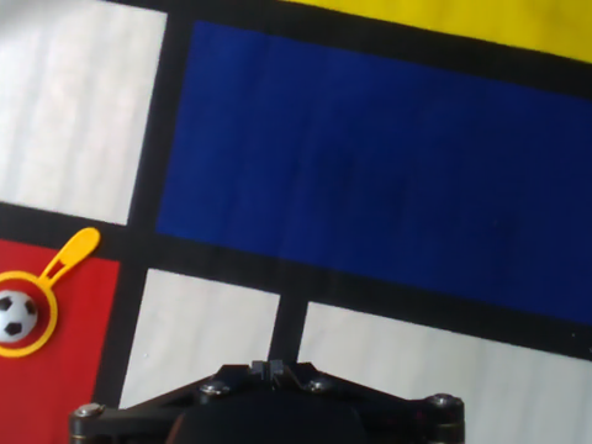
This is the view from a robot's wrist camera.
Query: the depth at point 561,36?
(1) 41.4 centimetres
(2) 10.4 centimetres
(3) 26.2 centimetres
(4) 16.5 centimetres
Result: (1)
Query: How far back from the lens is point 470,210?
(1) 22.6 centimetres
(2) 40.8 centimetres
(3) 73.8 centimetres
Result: (2)
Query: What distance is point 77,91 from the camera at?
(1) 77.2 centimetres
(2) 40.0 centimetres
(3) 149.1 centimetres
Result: (2)
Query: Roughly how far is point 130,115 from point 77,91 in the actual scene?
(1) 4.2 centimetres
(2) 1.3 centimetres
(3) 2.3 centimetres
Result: (1)
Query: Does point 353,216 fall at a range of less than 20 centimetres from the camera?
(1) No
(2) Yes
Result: (1)
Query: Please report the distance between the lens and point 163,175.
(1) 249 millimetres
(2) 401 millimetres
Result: (2)
